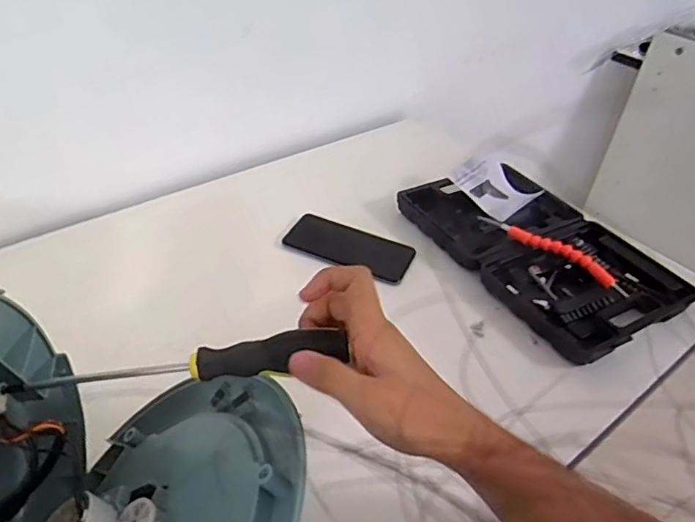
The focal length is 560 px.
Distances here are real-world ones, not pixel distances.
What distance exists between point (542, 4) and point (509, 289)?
67.0cm

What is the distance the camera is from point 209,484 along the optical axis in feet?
1.175

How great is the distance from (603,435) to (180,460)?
42.8 centimetres

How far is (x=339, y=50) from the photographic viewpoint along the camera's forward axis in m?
1.128

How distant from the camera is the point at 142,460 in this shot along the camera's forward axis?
41.7 centimetres

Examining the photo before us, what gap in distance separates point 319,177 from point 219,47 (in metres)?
0.442

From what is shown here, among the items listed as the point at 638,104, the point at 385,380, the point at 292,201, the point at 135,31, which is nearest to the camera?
the point at 385,380

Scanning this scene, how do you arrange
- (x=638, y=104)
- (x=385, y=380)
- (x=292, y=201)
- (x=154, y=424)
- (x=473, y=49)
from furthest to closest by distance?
(x=638, y=104) > (x=473, y=49) > (x=292, y=201) > (x=154, y=424) > (x=385, y=380)

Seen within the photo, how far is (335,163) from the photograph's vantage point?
2.755 ft

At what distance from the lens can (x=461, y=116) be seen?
1250 millimetres

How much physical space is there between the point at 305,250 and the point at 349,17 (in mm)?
590

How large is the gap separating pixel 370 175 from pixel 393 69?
42.1 centimetres

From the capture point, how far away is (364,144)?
881mm

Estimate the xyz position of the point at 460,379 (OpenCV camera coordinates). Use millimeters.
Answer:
(129, 136, 647)

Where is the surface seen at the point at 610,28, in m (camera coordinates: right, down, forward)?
(0.552, -0.489, 1.192)

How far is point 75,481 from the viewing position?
0.441m

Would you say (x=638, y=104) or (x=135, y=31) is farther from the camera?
(x=638, y=104)

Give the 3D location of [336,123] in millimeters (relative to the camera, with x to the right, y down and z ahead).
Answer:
(-24, -293, 1202)

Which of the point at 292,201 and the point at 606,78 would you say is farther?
the point at 606,78

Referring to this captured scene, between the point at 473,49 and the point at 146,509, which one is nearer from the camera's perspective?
the point at 146,509

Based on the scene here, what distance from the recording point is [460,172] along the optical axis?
0.797 metres

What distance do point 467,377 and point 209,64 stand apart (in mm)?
791

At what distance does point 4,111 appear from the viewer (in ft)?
3.258
